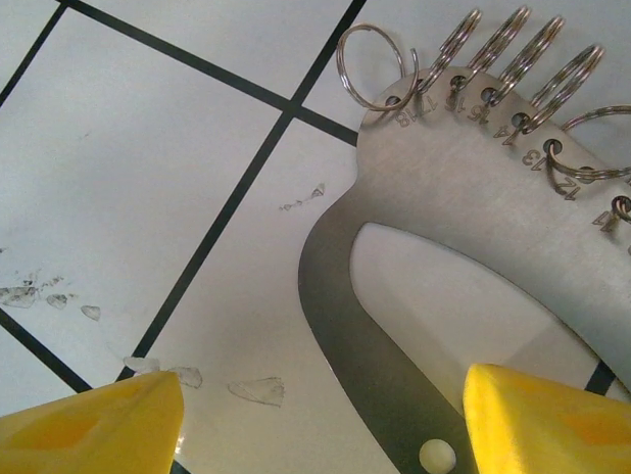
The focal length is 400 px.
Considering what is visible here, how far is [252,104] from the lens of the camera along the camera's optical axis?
12.1 centimetres

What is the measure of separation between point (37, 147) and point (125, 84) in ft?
0.122

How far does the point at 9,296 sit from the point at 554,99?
167 millimetres

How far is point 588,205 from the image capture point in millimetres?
96

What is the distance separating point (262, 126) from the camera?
0.389 ft

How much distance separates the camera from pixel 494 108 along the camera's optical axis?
10.5 centimetres

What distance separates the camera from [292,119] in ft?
0.384

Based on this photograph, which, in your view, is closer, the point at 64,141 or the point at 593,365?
the point at 593,365

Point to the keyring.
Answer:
(395, 187)

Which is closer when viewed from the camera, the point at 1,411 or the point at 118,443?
the point at 118,443

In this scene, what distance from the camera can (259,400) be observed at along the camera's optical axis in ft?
0.338

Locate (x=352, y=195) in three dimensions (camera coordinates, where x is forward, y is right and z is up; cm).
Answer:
(10.8, 1.0, 1.1)

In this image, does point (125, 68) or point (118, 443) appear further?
point (125, 68)

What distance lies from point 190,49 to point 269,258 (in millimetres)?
75

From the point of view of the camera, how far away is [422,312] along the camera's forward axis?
9.9cm

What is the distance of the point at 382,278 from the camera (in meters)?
0.103

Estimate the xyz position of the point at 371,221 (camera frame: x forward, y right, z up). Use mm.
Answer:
(105, 14, 4)

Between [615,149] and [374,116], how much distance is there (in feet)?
0.194
